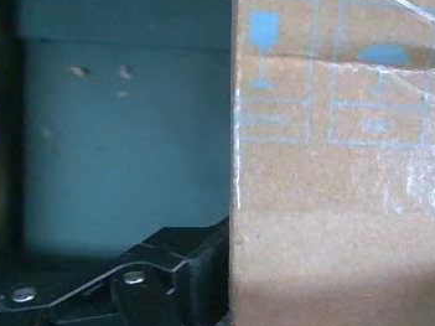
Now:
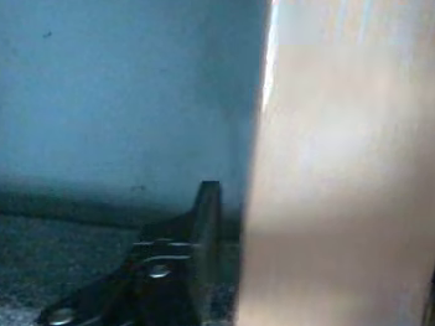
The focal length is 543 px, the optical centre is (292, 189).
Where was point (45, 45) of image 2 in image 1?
[98, 156]
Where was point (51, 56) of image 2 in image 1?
[102, 163]
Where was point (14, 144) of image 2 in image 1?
[76, 223]
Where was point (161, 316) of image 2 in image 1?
on the gripper
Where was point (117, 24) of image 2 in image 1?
[144, 139]
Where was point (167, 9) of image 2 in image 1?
[177, 127]
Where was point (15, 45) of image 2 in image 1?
[78, 157]
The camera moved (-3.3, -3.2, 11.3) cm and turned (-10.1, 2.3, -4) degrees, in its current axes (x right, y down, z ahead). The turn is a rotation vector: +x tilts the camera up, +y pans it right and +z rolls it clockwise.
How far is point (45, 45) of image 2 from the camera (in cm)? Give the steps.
Same point in image 1: (98, 156)
Lens distortion: small
With the camera's turn undone = (98, 156) rotated by (10.1, -2.3, 4) degrees = (73, 42)
Parallax in x = 73 - 45 = 28 px
Pixels from centre = 73 - 292 = -219 px
Depth = (focal length * move right - pixels from centre * move ahead) / parallax = (543 * (-3.3) - (-219) * 11.3) / 28 = (-1791.9 - (-2474.7)) / 28 = 682.8 / 28 = 24.4 cm
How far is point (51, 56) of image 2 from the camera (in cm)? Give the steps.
Same point in image 1: (102, 163)
Lens distortion: small
With the camera's turn undone = (102, 163) rotated by (10.1, -2.3, 4) degrees = (77, 49)
Parallax in x = 77 - 51 = 26 px
Pixels from centre = 77 - 292 = -215 px
Depth = (focal length * move right - pixels from centre * move ahead) / parallax = (543 * (-3.3) - (-215) * 11.3) / 26 = (-1791.9 - (-2429.5)) / 26 = 637.6 / 26 = 24.5 cm
